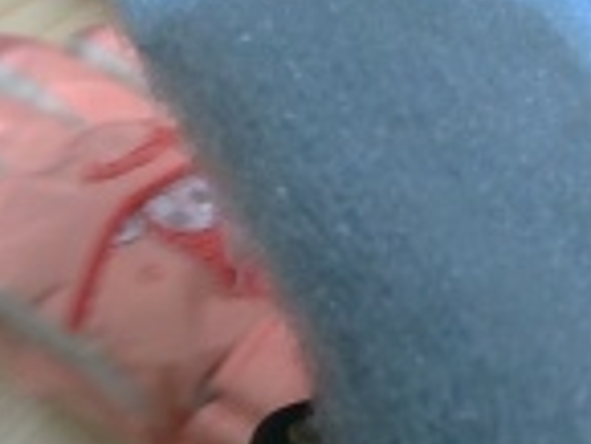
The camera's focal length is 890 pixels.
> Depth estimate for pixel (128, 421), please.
207 mm
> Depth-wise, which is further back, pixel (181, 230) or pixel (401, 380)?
Pixel (181, 230)
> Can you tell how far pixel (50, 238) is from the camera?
207 mm
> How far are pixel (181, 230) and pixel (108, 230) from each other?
17 mm
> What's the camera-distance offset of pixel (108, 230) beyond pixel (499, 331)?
143 mm
